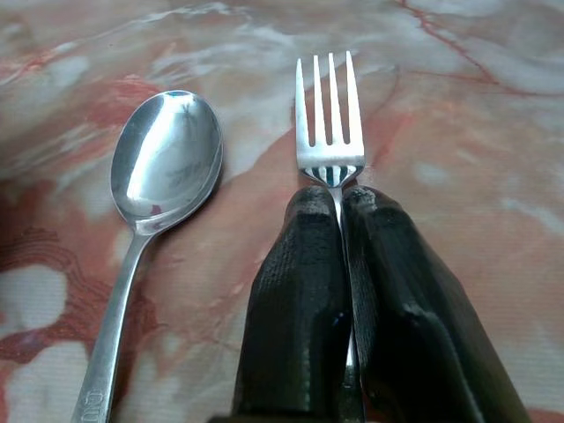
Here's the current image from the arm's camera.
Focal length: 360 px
How far are the silver metal fork @ column 330, row 158 and the point at column 524, row 246 from each other?
(1) 2.7 inches
(2) 1.6 inches
(1)
Compare the point at column 524, row 246 with the silver metal fork @ column 330, row 158: which one is closer to the camera?
(1) the silver metal fork @ column 330, row 158
(2) the point at column 524, row 246
(2)
What's the depth to the point at column 69, row 248?
(1) 4.5 inches
(2) 8.3 inches
(1)
Estimate the camera's range to the point at column 277, row 181.
(1) 2.8 inches
(2) 4.9 inches
(3) 8.4 inches
(4) 1.6 inches
(2)
